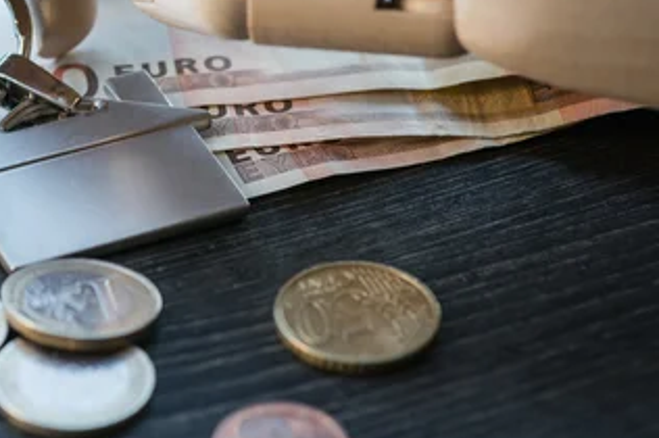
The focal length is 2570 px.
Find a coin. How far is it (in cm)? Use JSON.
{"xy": [355, 315], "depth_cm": 37.5}
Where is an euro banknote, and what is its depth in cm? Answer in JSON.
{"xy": [407, 115], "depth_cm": 41.8}
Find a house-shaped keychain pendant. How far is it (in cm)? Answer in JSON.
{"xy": [86, 169], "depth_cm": 40.4}
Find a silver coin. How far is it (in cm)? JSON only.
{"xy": [69, 388], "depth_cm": 36.5}
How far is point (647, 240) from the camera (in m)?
0.389
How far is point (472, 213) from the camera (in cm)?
39.7
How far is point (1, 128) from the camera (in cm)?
41.4
